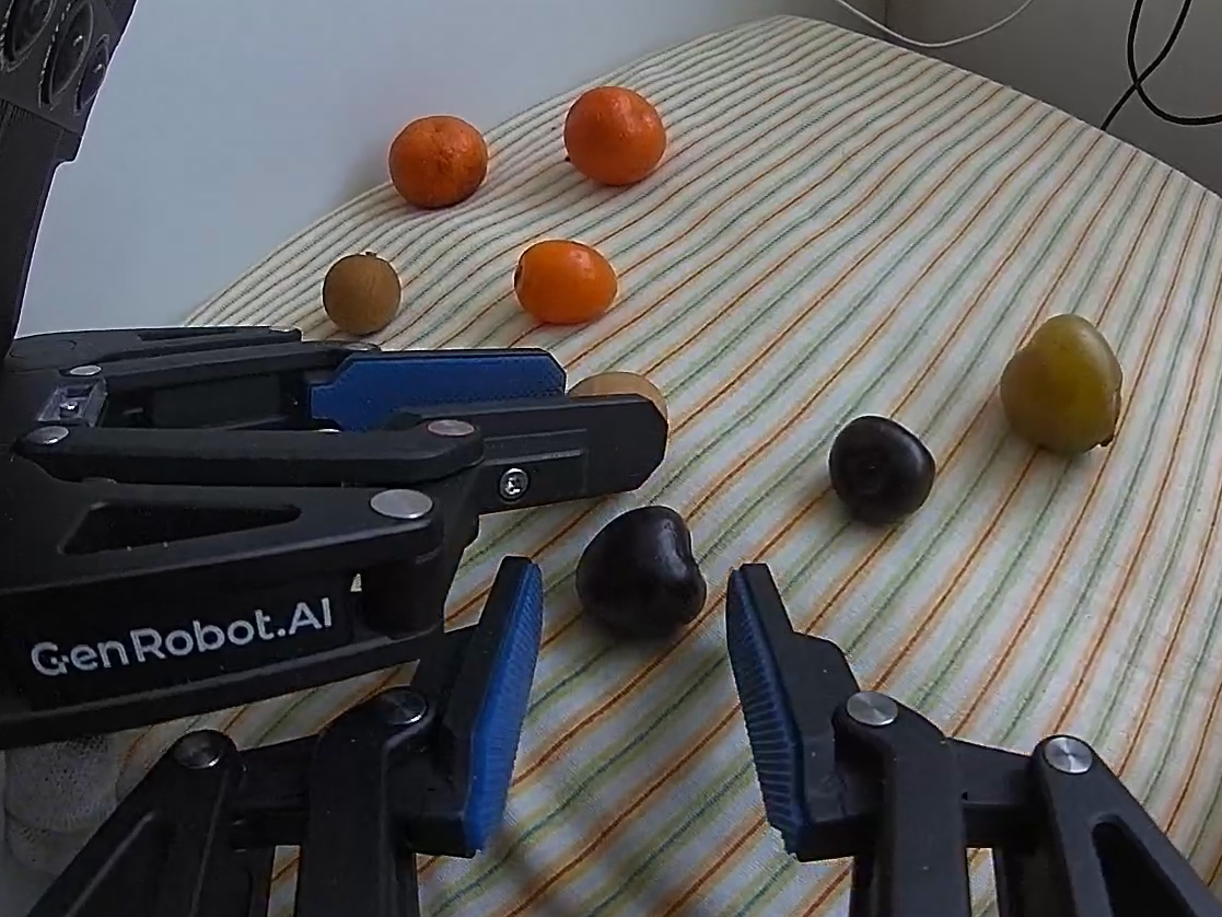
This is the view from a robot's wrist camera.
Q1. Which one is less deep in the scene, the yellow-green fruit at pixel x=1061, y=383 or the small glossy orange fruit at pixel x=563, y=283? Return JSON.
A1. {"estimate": "yellow-green fruit"}

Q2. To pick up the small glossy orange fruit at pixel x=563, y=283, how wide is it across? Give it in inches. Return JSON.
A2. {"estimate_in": 1.1}

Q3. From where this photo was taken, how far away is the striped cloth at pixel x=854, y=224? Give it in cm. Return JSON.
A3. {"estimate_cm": 21.2}

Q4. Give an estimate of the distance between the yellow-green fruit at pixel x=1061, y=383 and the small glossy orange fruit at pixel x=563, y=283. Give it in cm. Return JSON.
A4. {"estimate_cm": 13.2}

